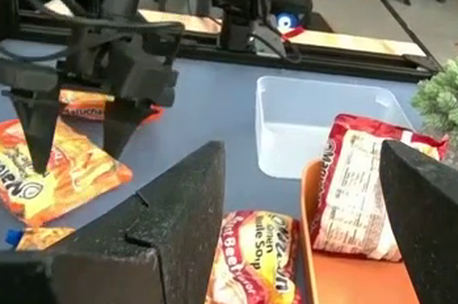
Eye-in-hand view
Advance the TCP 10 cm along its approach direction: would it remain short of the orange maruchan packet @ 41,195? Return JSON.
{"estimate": true}
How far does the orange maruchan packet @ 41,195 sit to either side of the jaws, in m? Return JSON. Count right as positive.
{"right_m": -0.218}
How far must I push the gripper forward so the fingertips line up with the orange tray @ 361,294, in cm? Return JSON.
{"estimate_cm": 19.2}
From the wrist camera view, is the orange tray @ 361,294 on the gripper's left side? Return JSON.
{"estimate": false}
